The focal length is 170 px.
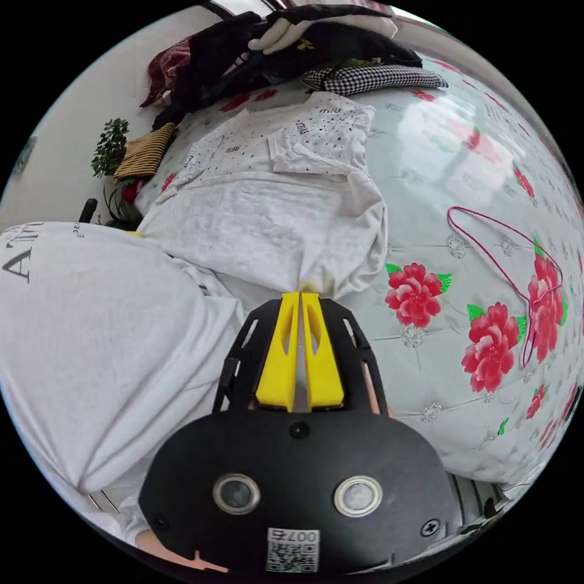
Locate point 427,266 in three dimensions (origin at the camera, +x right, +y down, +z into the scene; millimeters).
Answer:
(152, -37, 158)

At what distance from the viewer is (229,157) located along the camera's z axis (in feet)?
0.866

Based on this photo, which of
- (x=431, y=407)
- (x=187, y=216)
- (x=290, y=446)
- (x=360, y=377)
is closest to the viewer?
(x=290, y=446)

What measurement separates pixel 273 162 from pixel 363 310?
0.871 ft

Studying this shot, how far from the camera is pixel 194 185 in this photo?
0.973 feet

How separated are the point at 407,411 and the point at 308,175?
0.336m

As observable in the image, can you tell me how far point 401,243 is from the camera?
0.556ft

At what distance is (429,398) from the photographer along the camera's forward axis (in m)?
0.143

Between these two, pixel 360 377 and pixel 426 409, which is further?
pixel 426 409

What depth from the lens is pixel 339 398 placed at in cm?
5.8

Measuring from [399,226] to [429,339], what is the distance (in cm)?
13.4

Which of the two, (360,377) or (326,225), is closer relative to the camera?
(360,377)

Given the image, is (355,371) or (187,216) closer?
(355,371)

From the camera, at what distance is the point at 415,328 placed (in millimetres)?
160

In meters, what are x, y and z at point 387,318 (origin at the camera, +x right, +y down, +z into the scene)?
(0.102, 0.021, 0.171)

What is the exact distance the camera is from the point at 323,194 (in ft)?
0.658

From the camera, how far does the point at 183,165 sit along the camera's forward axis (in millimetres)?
339

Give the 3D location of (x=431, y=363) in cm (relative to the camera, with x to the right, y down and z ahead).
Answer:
(15.6, 7.3, 14.8)

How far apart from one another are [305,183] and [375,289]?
0.561ft

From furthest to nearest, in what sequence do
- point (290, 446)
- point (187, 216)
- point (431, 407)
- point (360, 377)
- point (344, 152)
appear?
1. point (187, 216)
2. point (344, 152)
3. point (431, 407)
4. point (360, 377)
5. point (290, 446)

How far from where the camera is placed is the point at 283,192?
21.8cm

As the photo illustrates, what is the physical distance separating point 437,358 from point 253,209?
310mm

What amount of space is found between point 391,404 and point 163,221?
0.551 meters
